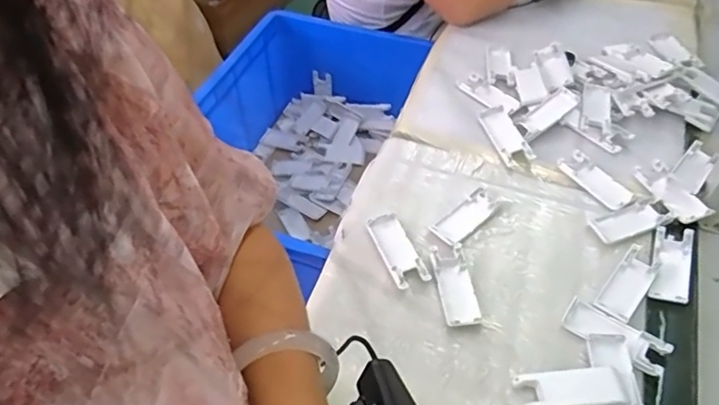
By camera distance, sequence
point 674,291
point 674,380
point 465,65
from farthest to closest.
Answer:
point 465,65 → point 674,291 → point 674,380

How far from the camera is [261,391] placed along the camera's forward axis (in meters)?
0.315

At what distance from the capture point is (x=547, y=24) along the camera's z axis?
0.956 metres

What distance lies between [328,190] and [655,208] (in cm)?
56.5

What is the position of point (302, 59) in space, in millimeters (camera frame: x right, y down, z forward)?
(-117, -294, 1142)

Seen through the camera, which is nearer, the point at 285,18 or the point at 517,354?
the point at 517,354

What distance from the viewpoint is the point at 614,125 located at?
0.781 metres

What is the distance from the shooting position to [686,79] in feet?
2.706

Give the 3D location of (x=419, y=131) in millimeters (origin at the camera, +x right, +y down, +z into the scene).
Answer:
(86, -102, 794)

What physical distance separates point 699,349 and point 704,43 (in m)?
0.569

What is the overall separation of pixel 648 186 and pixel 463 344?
0.336 meters

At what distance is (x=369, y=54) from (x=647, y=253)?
0.652 metres

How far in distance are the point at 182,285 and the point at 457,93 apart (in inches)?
25.99

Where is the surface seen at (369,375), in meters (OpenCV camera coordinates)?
(0.006, 0.100, 0.322)

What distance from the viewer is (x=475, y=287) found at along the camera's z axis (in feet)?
2.088

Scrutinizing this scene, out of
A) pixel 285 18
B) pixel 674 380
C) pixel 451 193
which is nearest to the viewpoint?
pixel 674 380

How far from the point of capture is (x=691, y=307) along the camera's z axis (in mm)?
608

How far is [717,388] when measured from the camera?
555mm

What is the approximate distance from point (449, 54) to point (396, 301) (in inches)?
17.73

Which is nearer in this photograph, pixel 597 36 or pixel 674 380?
pixel 674 380

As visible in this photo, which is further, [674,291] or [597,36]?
[597,36]

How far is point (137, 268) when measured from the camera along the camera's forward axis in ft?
0.754

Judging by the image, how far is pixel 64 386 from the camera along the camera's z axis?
208mm
